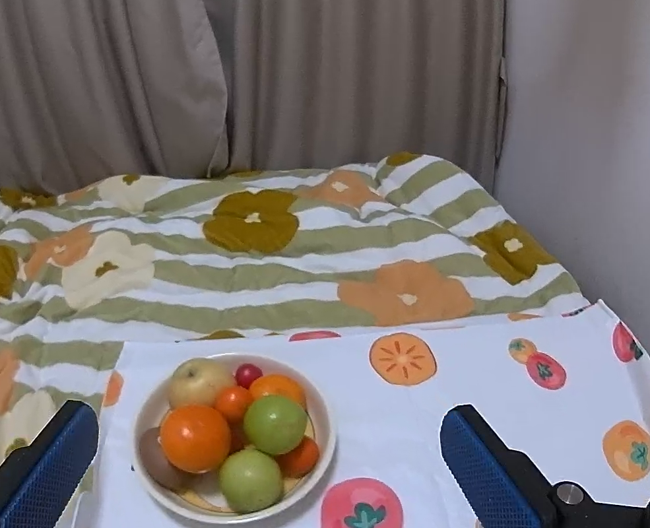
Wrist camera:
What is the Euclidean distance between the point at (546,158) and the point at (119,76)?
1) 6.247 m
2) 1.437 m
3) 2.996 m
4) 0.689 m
2
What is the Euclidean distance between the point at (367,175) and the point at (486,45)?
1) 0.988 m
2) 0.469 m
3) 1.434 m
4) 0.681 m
4
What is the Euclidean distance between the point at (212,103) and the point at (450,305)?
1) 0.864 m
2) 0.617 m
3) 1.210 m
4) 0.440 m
1
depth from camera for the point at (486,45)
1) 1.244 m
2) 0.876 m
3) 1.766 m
1
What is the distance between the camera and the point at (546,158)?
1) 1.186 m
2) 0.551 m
1
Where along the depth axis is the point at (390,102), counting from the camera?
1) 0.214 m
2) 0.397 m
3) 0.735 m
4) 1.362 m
4
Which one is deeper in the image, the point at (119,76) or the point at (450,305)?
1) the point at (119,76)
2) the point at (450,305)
1
